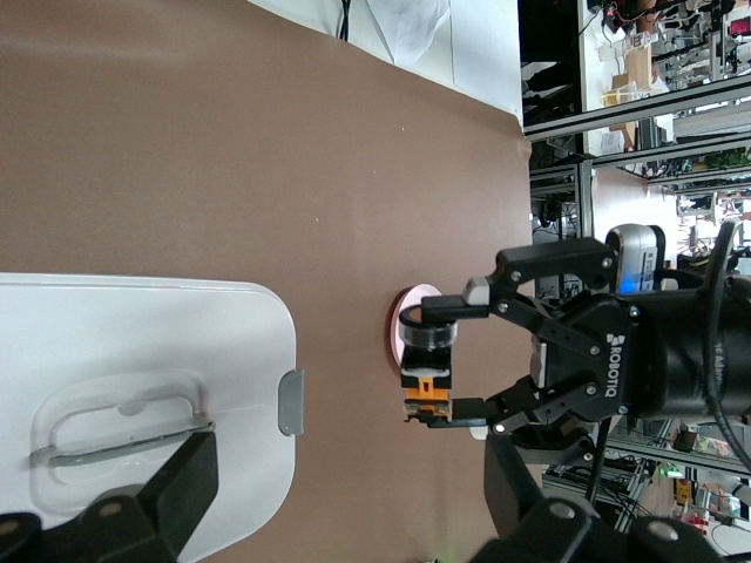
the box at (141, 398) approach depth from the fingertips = 17.7 centimetres
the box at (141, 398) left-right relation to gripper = left
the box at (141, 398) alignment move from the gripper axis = left by 17.2 centimetres, down by 3.9 centimetres
